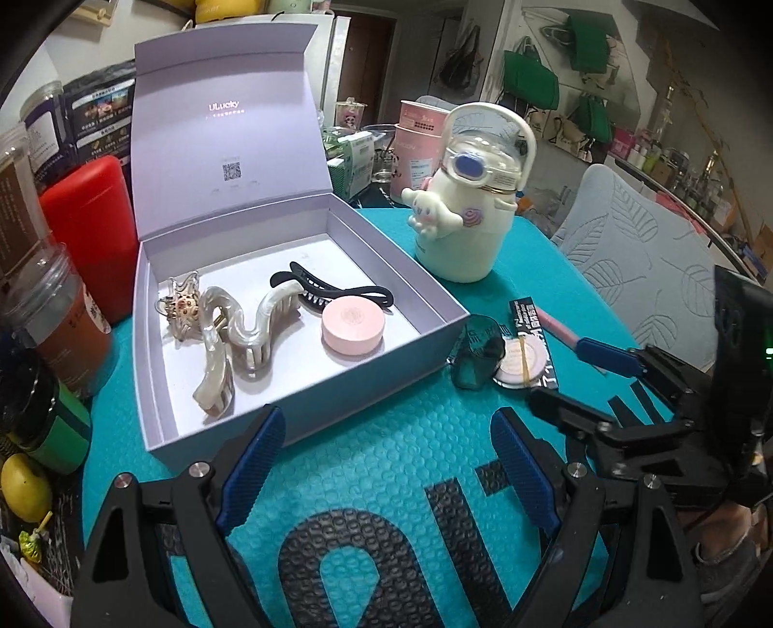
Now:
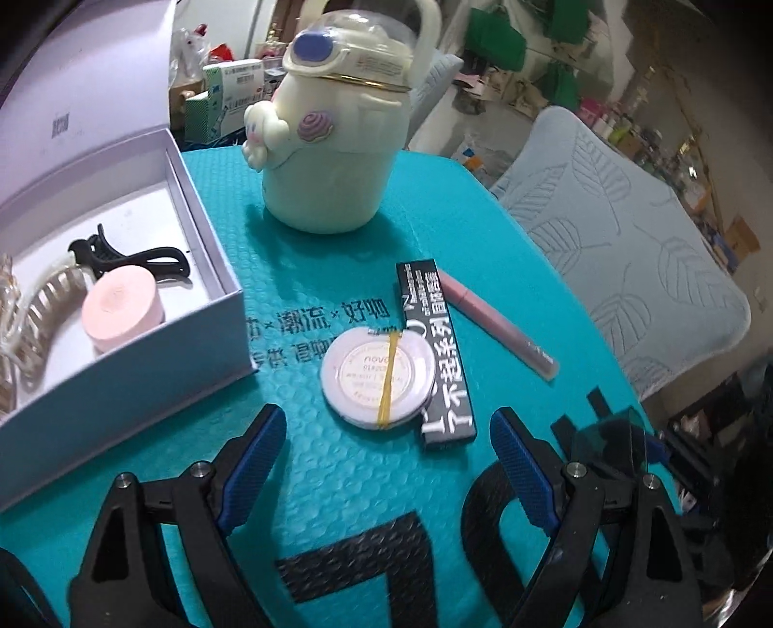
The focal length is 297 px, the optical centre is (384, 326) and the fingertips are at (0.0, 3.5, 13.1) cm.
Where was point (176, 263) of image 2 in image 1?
[383, 297]
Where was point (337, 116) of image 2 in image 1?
[484, 212]
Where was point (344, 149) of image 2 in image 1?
[483, 231]
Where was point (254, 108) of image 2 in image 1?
[420, 195]
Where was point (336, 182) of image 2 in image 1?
[477, 251]
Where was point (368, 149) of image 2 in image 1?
[496, 231]
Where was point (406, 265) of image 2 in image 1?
[515, 302]
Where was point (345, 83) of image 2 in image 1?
[487, 191]
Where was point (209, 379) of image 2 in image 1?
[420, 372]
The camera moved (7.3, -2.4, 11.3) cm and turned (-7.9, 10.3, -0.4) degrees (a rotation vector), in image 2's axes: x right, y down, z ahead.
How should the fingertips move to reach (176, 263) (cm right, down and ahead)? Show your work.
Same point in image 1: (383, 297)
Lens distortion: too large to triangulate
Depth ≈ 13.6 cm
Right of the camera ≈ -11.9 cm
Down from the camera ≈ -3.6 cm
Offset = (right, down, depth) - fingertips = (-11.9, -3.6, 13.6) - (0.0, 3.5, 13.1) = (-11.9, -7.1, 0.5) cm
Would the fingertips close on that exact spot? no
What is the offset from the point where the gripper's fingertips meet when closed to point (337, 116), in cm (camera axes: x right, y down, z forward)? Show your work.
Same point in image 1: (484, 212)
Lens distortion: too large to triangulate
Depth ≈ 12.9 cm
Right of the camera ≈ -2.5 cm
Down from the camera ≈ -11.3 cm
Offset = (right, down, depth) - fingertips = (-2.5, -11.3, 12.9) - (0.0, 3.5, 13.1) = (-2.5, -14.8, -0.2) cm
Would the fingertips close on that exact spot? no
